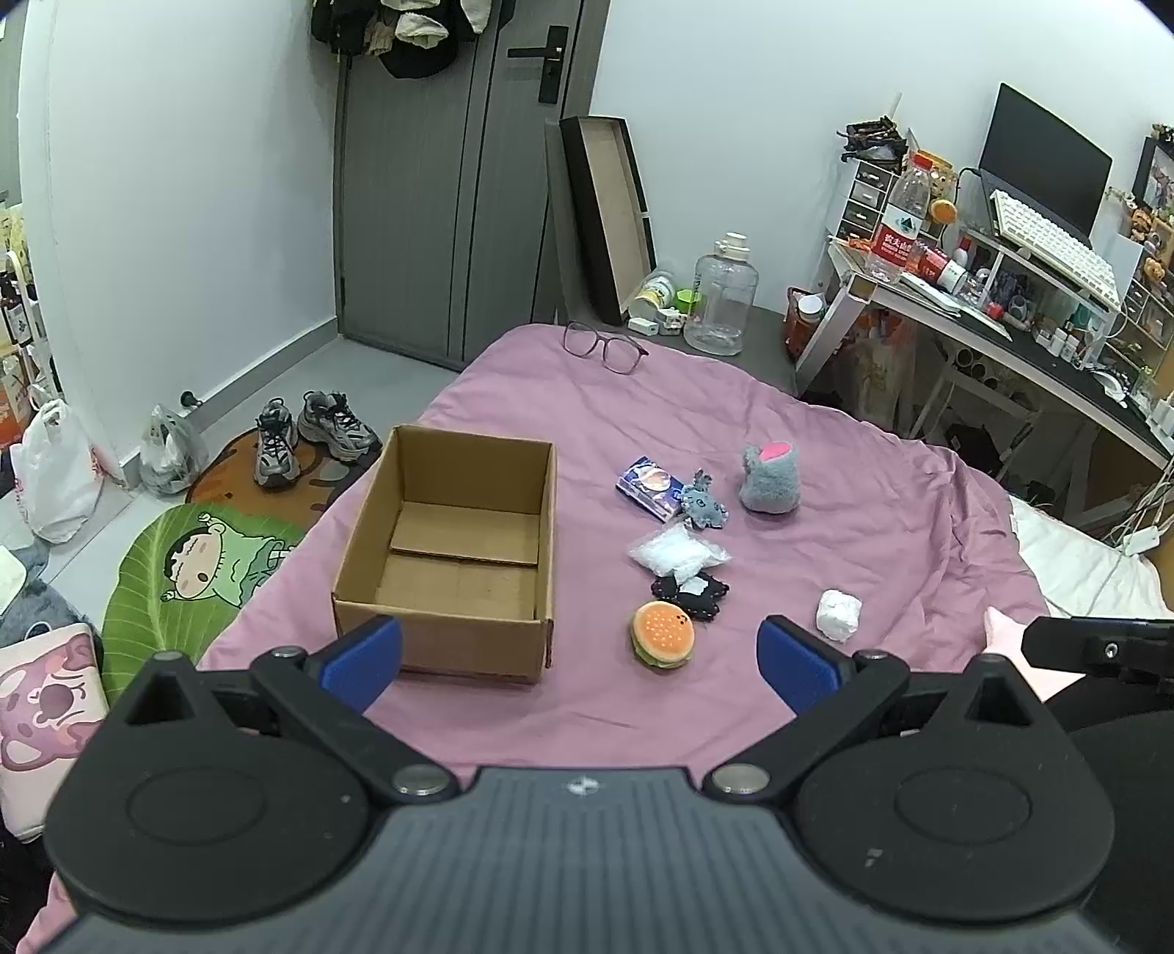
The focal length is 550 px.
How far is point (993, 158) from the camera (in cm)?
75.7
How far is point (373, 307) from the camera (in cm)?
161.9
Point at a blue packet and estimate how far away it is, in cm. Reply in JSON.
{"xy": [650, 485], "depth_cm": 59.3}
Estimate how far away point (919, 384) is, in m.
1.042
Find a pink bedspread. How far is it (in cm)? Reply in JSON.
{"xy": [894, 521], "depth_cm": 62.1}
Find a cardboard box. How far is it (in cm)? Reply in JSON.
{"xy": [450, 551], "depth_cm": 50.1}
